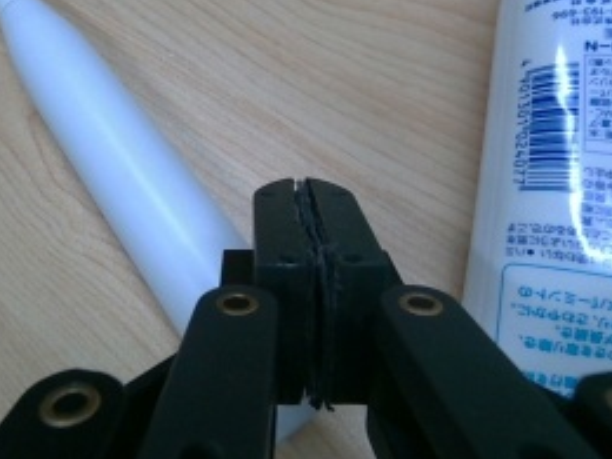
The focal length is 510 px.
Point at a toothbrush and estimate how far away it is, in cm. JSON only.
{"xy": [170, 227], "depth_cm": 12.9}
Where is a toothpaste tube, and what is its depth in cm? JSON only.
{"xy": [591, 297], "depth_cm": 10.4}
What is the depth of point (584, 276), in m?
0.105
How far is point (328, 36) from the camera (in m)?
0.169
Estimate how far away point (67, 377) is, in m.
0.058
